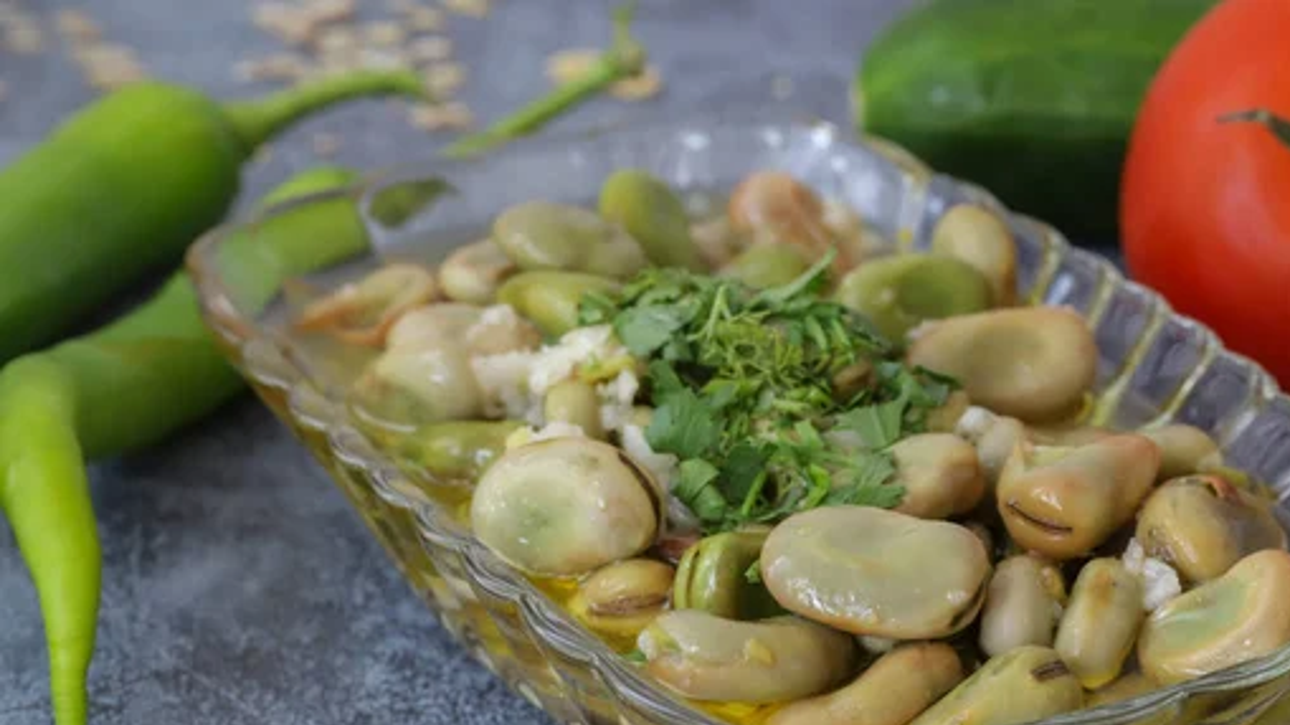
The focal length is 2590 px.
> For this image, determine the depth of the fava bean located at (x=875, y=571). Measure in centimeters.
Estimated at 25.7 cm.
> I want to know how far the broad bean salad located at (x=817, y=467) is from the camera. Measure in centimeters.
Estimated at 27.6 cm.
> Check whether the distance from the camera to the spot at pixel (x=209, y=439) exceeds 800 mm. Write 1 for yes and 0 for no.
0
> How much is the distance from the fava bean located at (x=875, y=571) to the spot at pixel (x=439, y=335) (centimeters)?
~7.5 cm
